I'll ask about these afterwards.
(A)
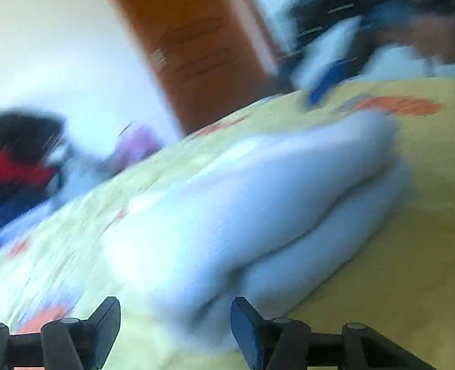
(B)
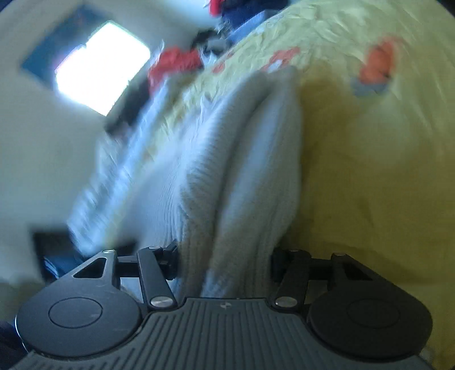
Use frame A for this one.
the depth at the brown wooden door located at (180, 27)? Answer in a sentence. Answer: In camera coordinates, the brown wooden door located at (180, 27) has a depth of 2.41 meters.
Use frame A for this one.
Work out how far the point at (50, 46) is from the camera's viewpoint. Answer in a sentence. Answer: Looking through the camera, the point at (50, 46) is about 2.09 meters away.
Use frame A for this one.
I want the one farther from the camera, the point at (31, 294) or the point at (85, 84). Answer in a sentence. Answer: Seen from the camera, of the point at (31, 294) and the point at (85, 84) the further one is the point at (85, 84).
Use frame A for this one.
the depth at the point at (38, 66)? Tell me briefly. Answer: The depth at the point at (38, 66) is 2.08 meters.
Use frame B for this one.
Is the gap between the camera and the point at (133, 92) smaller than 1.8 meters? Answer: Yes.
